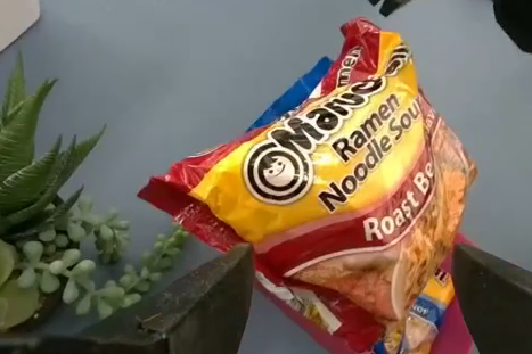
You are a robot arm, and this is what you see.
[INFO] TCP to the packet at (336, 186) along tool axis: 3 cm.
